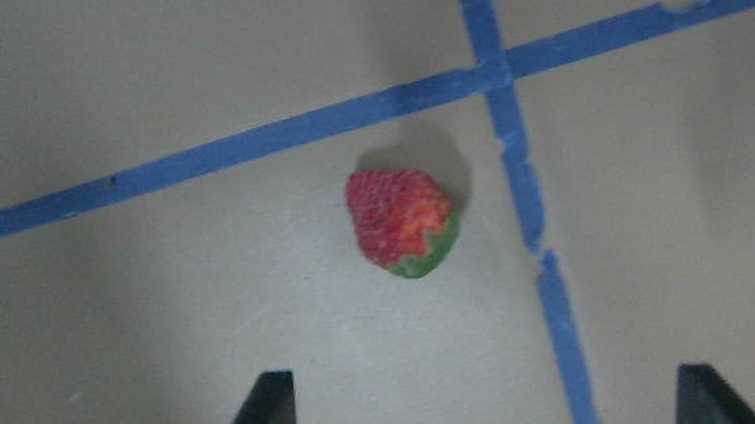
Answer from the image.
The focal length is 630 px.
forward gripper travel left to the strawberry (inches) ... 1
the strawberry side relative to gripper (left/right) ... left
